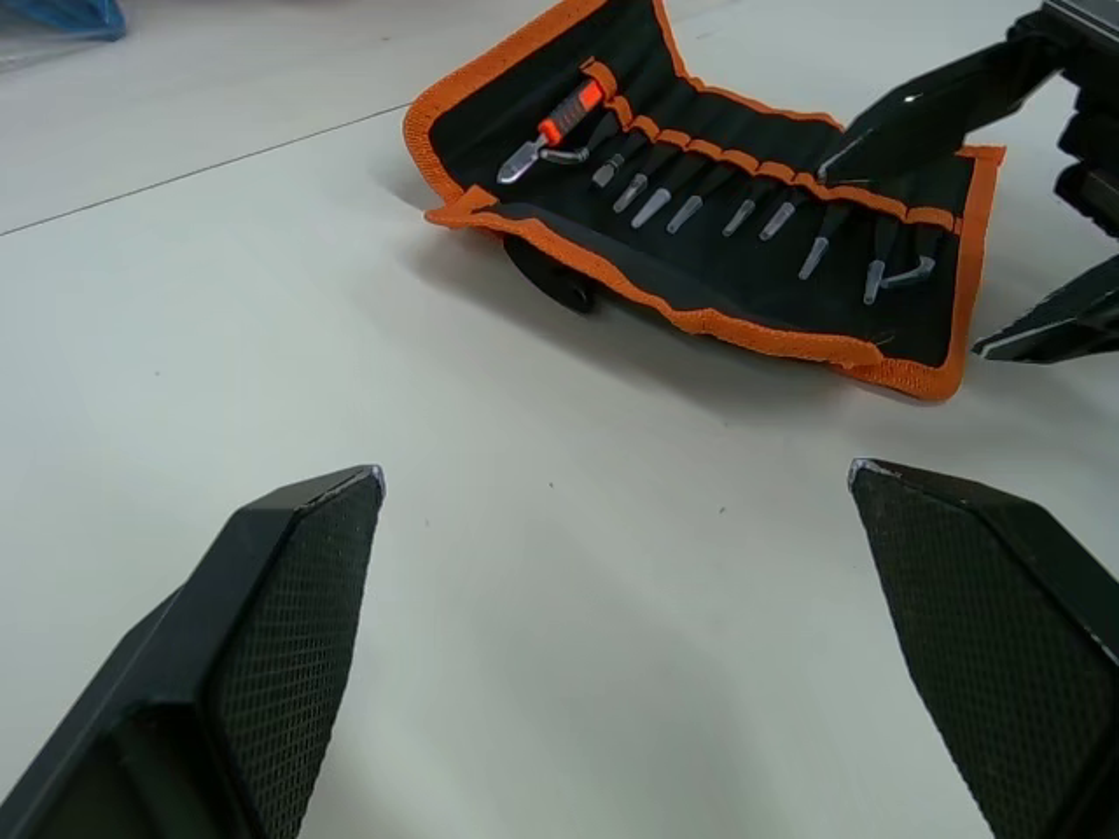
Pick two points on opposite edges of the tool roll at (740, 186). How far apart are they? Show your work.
Real span: about 20.9 cm
Edges: (415, 103), (983, 248)
Apparent span = sqrt((983 - 415)^2 + (248 - 103)^2) = 586 px
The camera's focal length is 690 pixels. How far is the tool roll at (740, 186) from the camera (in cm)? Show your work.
Distance from the camera = focal length * real span / apparent span = 690 * 20.9 / 586 = 24.6 cm
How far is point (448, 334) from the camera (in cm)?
20.3
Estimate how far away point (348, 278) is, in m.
0.208
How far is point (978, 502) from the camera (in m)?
0.076
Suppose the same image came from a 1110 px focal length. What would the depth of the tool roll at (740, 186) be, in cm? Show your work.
Distance from the camera = focal length * real span / apparent span = 1110 * 20.9 / 586 = 39.6 cm
